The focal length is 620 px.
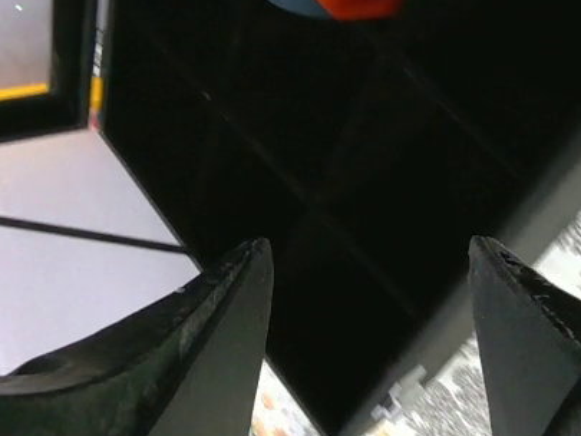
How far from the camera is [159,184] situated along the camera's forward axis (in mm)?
366

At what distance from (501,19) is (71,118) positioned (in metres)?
0.285

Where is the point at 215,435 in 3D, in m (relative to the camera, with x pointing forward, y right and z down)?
(0.104, -0.011, 0.034)

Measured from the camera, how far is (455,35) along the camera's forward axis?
0.628 ft

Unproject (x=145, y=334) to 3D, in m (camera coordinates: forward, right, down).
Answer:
(0.093, -0.020, 0.016)

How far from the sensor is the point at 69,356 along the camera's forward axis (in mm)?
87

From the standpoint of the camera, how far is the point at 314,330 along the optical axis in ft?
1.010

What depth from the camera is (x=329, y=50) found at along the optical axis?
240 mm

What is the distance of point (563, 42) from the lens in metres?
0.166

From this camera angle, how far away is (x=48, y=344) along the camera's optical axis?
1.760 ft

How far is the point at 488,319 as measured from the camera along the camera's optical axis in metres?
0.123

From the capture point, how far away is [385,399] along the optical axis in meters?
0.254

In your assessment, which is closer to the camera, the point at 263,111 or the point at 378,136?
the point at 378,136

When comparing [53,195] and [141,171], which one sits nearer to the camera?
[141,171]

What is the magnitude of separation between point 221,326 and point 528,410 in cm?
5.0

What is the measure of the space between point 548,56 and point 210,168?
20.6 centimetres

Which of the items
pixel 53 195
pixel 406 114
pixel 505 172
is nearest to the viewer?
pixel 505 172

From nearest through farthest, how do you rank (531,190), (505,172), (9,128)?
(531,190), (505,172), (9,128)

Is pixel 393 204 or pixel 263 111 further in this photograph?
pixel 263 111

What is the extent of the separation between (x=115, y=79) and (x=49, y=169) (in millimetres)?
189

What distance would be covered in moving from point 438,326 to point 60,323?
0.403 m

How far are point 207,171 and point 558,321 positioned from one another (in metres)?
0.269

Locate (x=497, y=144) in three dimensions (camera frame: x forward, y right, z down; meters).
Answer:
(0.195, 0.067, -0.024)
